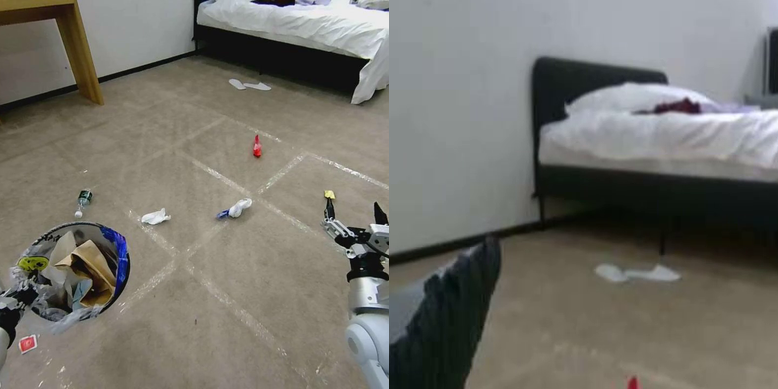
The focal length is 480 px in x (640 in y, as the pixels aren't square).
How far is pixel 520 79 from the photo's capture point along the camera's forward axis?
10.068ft

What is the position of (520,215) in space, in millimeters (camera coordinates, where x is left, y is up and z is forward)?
(376, -103, 3076)

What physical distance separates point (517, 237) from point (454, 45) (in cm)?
88.2

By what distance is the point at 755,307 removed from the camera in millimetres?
1741

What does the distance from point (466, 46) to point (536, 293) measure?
126.7 centimetres

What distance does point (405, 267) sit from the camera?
8.233 feet

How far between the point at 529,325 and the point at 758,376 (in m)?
0.830

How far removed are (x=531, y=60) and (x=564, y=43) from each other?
28.5 cm

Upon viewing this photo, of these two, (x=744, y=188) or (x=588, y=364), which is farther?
(x=744, y=188)

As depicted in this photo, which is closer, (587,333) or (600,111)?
(587,333)

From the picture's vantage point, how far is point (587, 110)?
119.82 inches

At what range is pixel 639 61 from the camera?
12.516 ft

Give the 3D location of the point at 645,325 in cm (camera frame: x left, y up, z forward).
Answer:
(-22.0, -34.7, 166.5)

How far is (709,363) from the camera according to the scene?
1.363m

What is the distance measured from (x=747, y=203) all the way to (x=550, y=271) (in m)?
0.965

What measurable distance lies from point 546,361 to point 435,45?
170.5cm

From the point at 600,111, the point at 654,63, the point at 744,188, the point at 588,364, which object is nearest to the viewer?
the point at 588,364

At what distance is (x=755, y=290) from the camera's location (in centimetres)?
190.0

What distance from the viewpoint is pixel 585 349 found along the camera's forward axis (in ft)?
4.981

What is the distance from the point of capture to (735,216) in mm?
2197

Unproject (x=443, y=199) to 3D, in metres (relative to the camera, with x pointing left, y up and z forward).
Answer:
(0.735, -0.029, 2.739)

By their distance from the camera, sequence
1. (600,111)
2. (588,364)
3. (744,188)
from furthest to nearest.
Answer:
1. (600,111)
2. (744,188)
3. (588,364)

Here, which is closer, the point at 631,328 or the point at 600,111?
the point at 631,328
